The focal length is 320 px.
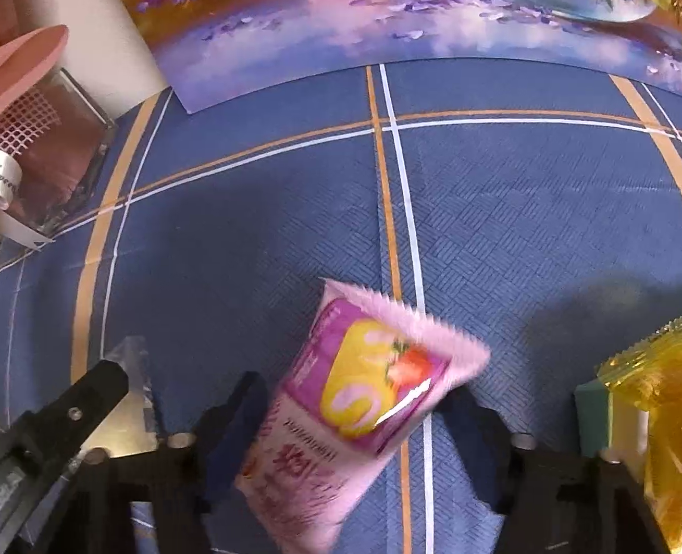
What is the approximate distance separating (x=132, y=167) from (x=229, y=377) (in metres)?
0.211

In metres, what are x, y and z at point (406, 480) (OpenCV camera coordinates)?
(0.026, 0.082, 0.109)

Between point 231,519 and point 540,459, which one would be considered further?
point 231,519

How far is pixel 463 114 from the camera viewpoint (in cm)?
16.1

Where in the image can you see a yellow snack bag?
(681, 425)

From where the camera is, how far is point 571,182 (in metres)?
0.133

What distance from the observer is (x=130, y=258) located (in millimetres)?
185

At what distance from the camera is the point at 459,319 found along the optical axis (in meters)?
0.126

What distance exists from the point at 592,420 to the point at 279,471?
0.118 m

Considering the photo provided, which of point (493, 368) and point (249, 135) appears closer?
point (493, 368)

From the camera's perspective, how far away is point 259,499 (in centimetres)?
9.4

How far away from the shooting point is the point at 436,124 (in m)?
0.163

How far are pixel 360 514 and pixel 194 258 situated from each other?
15.6 cm

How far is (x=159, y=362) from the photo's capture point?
0.503 ft

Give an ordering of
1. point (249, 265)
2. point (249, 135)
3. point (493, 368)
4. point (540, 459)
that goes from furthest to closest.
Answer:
point (249, 135), point (249, 265), point (493, 368), point (540, 459)

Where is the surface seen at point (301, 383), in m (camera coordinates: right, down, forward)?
(-0.013, 0.035, 0.100)

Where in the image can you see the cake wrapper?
(135, 394)

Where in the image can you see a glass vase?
[52,170]

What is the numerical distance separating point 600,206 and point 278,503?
0.662 ft

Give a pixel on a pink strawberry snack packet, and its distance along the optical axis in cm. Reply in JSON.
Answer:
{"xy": [344, 415], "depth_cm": 9.3}

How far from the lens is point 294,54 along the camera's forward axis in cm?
18.5
